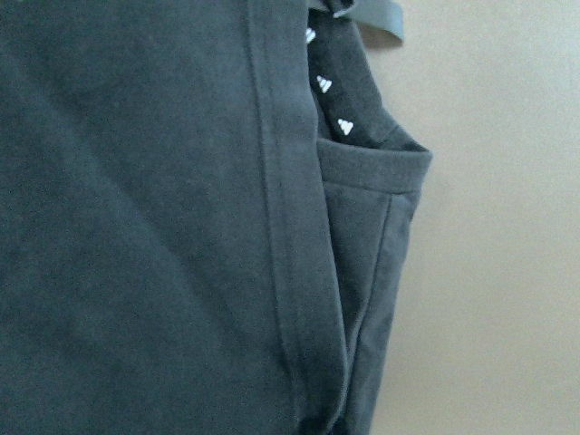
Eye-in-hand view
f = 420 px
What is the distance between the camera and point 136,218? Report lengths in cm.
around 14.1 cm
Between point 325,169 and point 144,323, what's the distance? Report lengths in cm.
around 8.5 cm
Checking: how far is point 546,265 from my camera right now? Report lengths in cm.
around 20.1 cm
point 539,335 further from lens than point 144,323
yes
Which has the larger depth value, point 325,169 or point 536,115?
point 536,115
